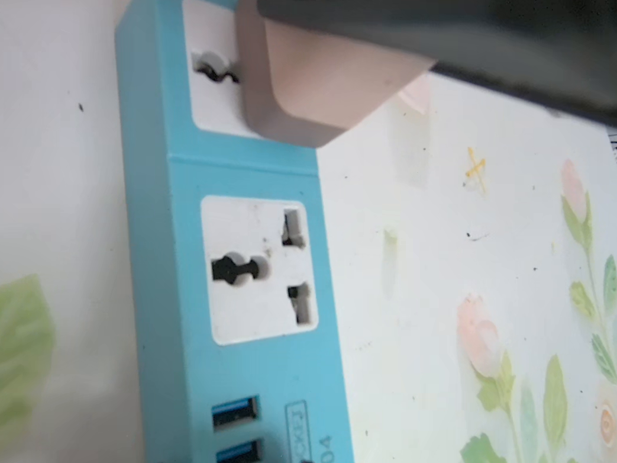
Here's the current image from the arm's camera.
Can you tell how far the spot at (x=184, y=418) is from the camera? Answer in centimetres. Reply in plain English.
Close to 8.2cm.
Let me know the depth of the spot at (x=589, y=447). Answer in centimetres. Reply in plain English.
Maybe 29.0cm.
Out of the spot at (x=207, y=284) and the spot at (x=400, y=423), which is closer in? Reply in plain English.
Looks like the spot at (x=207, y=284).
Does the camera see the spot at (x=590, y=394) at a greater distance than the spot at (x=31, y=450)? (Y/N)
Y.
